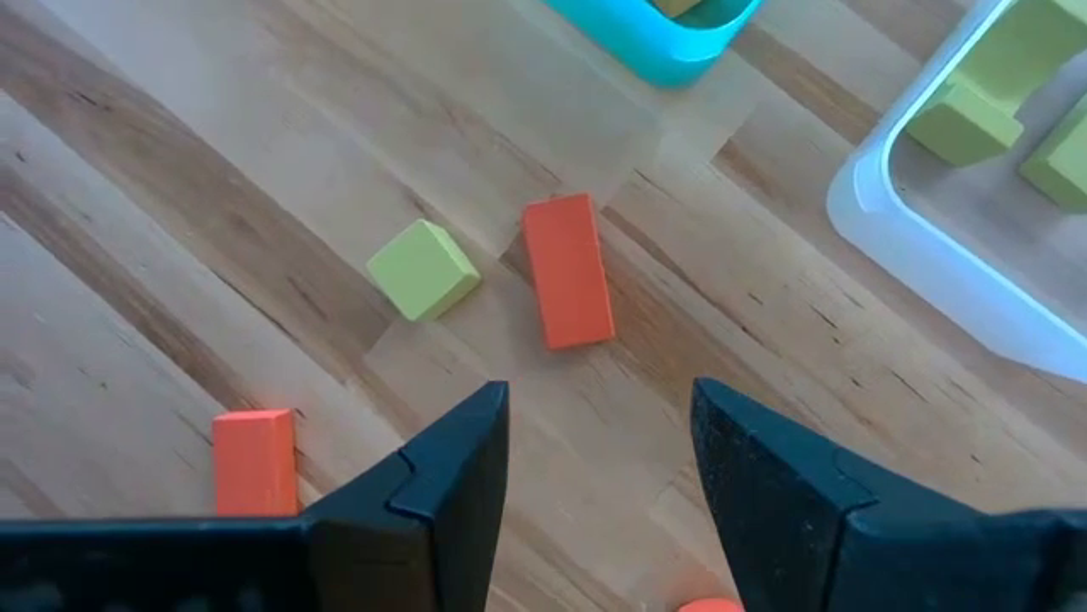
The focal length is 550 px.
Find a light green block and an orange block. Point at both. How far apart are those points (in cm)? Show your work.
Light green block: at (420, 269), depth ≈ 21.5 cm
Orange block: at (561, 220), depth ≈ 22.7 cm
Gap across the image ≈ 5.9 cm
Depth gap = 22.7 − 21.5 = 1.2 cm
Straight-line distance = √(gap across the image² + depth gap²) = √(5.9² + 1.2²) = 6.0 cm
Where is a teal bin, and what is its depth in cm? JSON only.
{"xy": [666, 48], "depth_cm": 18.7}
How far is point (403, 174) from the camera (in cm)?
24.7
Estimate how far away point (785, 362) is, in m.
0.235
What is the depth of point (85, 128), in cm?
25.8
